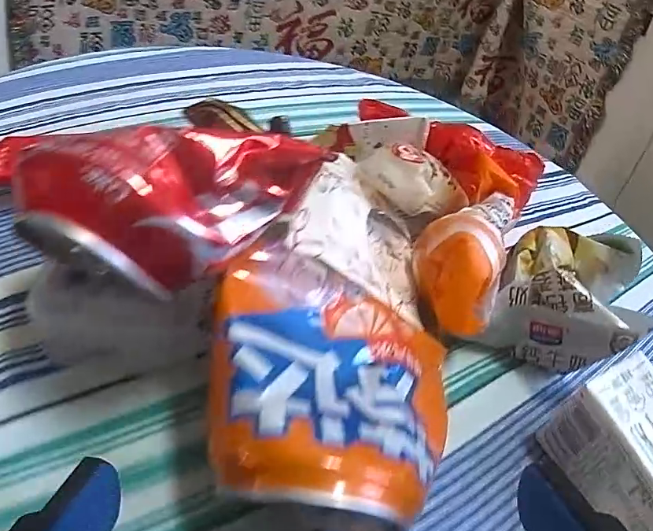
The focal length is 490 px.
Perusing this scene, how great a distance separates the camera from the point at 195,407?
7.04 inches

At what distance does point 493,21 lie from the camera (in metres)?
0.918

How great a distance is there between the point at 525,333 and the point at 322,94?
0.952 ft

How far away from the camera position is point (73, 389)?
170 millimetres

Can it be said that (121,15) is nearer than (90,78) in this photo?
No

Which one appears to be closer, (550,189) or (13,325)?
(13,325)

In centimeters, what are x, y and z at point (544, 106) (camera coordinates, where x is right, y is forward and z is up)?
(45.4, 90.5, 34.3)

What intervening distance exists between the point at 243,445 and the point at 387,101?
0.381 m

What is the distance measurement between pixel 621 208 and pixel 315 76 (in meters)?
0.707

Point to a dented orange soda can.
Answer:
(326,403)

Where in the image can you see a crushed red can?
(120, 198)

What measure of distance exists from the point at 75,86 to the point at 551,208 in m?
0.409

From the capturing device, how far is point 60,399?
16.6 cm

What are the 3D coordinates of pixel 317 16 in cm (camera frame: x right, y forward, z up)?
(-1.5, 84.5, 48.2)

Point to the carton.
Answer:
(649, 449)

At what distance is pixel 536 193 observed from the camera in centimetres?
37.5

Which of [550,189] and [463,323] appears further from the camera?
[550,189]

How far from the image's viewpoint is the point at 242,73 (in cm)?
41.9

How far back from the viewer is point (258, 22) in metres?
0.812

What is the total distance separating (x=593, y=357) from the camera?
0.200 metres
